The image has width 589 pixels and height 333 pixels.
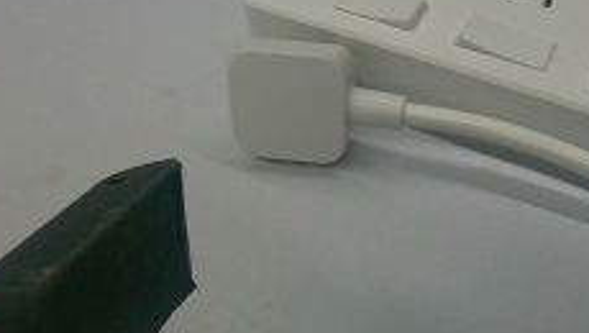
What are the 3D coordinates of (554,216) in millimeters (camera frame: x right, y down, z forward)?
(77, 15, 156)

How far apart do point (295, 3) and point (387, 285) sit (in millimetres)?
101

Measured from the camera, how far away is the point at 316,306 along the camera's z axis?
15.5cm

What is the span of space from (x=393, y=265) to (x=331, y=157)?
0.126 feet

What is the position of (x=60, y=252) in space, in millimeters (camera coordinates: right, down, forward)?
(-27, 10, 70)

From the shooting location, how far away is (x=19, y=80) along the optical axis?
22.9cm

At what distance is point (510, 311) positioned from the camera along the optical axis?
0.469ft

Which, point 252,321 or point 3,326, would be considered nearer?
point 3,326

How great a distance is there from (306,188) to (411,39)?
0.06 m

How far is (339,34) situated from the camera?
0.18m

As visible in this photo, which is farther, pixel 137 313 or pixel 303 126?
pixel 303 126

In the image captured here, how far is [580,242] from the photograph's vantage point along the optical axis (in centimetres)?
15.0

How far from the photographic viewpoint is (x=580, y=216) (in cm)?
15.4

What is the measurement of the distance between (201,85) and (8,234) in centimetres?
7.8

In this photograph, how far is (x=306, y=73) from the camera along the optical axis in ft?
0.53

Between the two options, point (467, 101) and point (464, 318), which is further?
point (467, 101)

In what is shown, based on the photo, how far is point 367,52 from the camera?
181 mm
